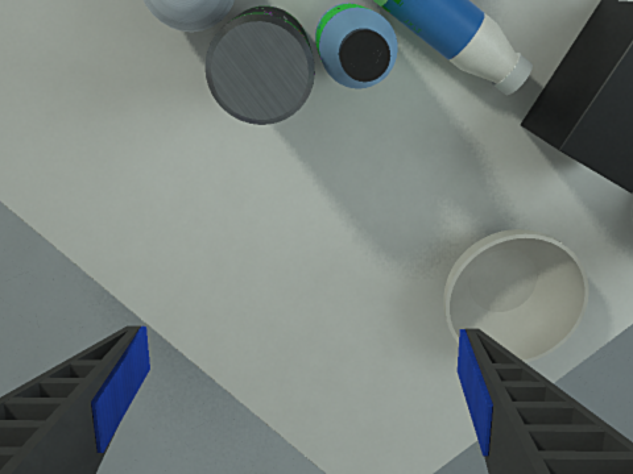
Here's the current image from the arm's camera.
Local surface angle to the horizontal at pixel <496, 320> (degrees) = 34
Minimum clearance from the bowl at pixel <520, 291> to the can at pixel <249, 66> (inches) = 8
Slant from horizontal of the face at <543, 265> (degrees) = 34
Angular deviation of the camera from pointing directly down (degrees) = 21
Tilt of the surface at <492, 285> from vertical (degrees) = 90
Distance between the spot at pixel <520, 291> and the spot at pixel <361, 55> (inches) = 12
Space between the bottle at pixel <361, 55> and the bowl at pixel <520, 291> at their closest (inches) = 7
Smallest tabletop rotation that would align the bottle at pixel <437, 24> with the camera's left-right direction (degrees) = 35
